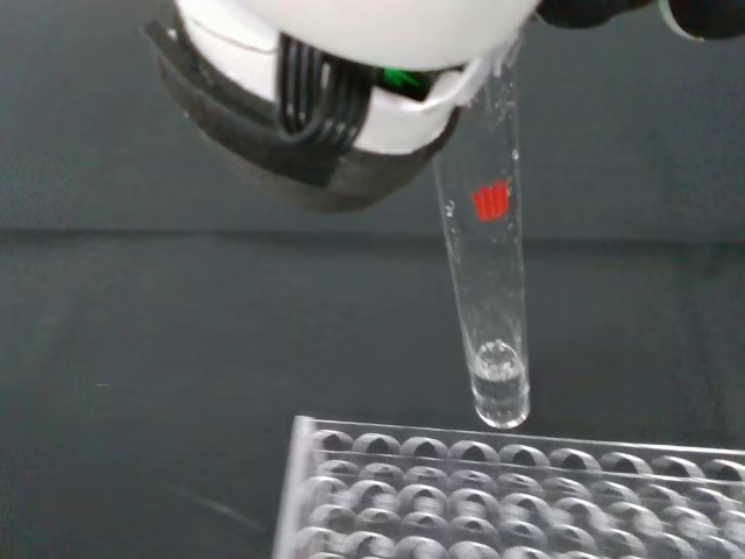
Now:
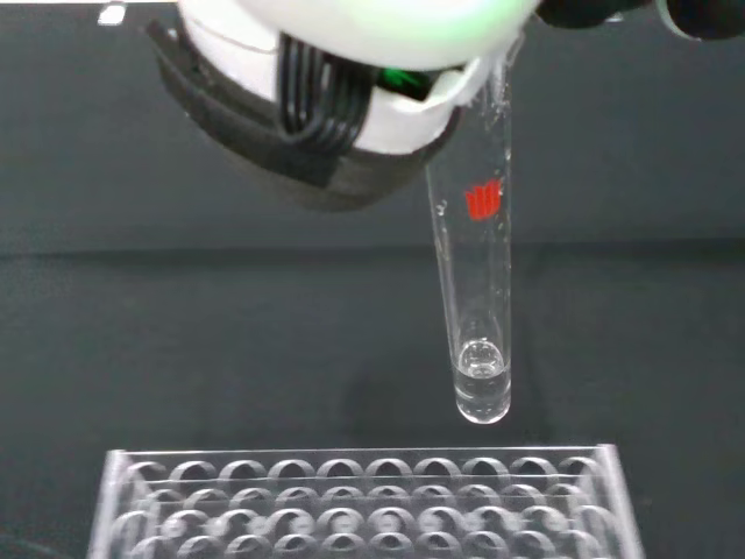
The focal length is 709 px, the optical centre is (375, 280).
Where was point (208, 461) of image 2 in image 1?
[387, 435]
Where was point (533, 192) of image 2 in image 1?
[706, 187]
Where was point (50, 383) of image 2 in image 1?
[224, 353]
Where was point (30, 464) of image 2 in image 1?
[207, 427]
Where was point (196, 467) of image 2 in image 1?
[374, 440]
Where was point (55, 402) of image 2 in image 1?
[228, 371]
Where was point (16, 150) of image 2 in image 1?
[188, 134]
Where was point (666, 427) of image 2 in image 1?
out of view
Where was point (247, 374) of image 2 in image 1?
[408, 356]
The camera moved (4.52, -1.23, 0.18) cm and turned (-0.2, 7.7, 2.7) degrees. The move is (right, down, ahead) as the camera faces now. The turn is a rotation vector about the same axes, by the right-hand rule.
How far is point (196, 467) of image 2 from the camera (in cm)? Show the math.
Same point in image 1: (374, 440)
Lens distortion: small
Without the rotation = (374, 440) rotated by (0.2, -7.7, -2.7) degrees = (286, 441)
Parallax in x = 286 - 196 = 90 px
Pixels from centre = 286 - 375 = -89 px
Depth = (focal length * move right - pixels from centre * move ahead) / parallax = (709 * 4.52 - (-89) * 0.18) / 90 = (3204.68 - (-16.02)) / 90 = 3220.7 / 90 = 35.8 cm
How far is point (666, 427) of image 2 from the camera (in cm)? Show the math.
Same point in image 1: out of view, so can't triangulate
Depth ≈ 45.1 cm
